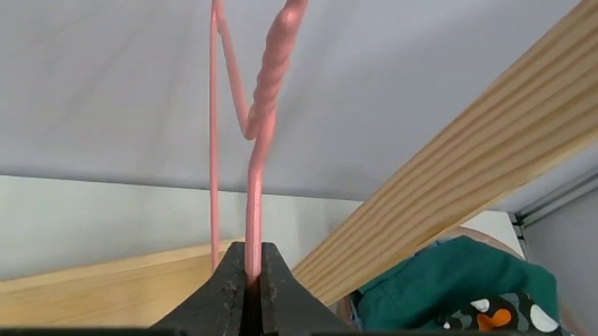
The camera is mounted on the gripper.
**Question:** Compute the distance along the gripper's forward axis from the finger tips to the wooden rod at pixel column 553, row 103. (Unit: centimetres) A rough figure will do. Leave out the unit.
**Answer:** 7

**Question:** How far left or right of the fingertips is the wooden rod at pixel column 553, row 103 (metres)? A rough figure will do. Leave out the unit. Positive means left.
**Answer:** -0.13

